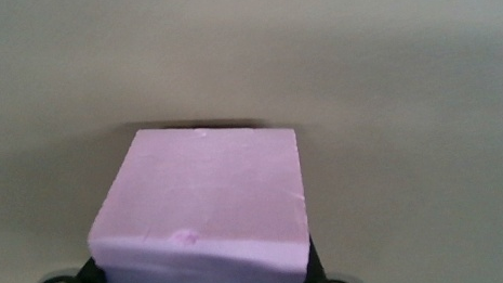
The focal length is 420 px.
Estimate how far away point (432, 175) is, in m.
0.20
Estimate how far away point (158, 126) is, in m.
0.18
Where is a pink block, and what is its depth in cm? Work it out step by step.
Location: (198, 235)
Edge pixels: (89, 243), (308, 243)
Size in the image = 308 - 89 = 219 px
Real size: about 6.0 cm
Depth = focal length * real size / size in the image = 420 * 6.0 / 219 = 11.5 cm
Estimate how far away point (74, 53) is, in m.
0.17
